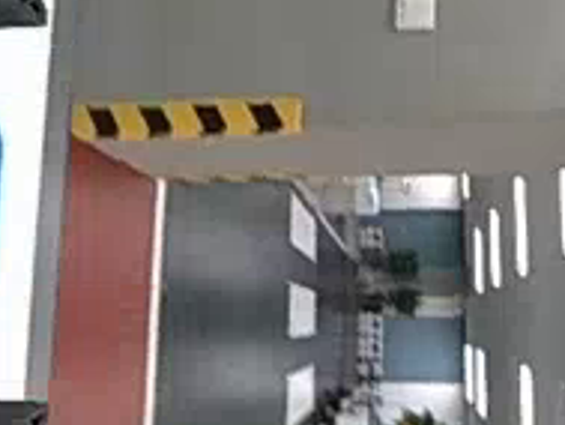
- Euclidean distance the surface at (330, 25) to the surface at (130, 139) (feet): 2.6
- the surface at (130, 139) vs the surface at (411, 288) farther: surface at (411, 288)
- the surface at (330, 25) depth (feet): 7.0
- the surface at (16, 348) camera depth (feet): 2.0
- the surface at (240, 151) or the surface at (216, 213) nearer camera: surface at (240, 151)
